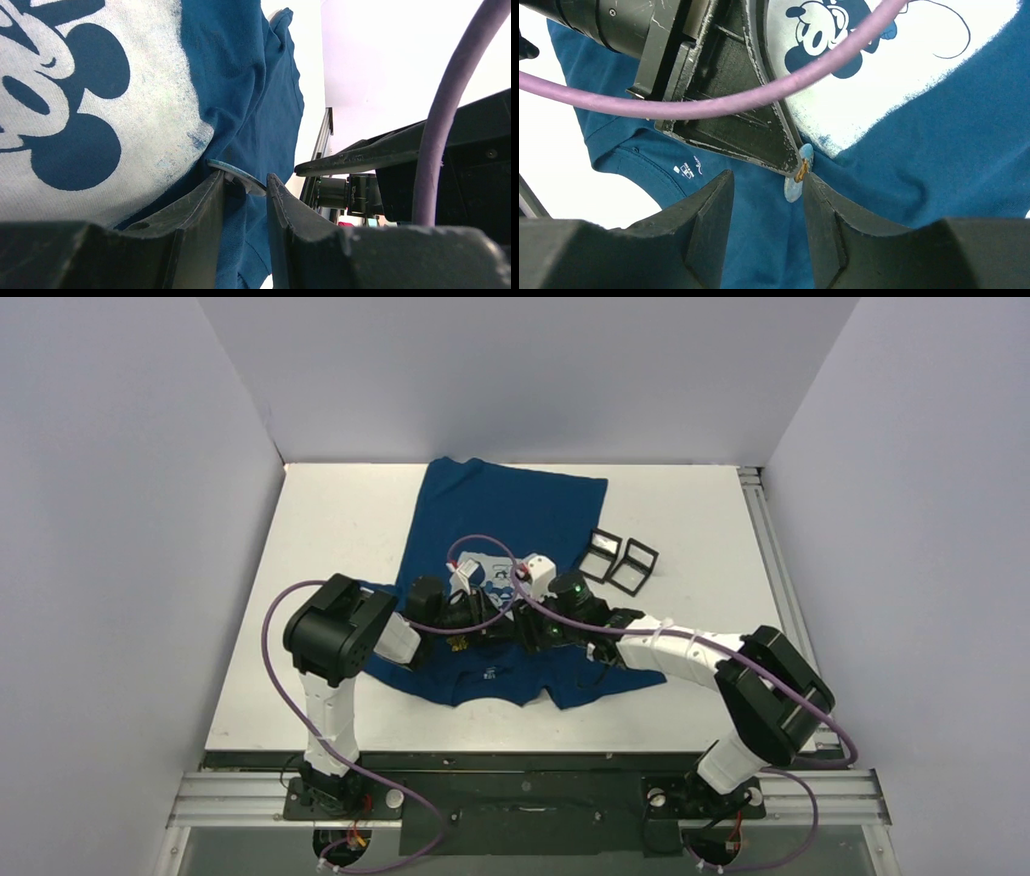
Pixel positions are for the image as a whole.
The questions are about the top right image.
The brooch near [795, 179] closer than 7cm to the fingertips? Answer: Yes
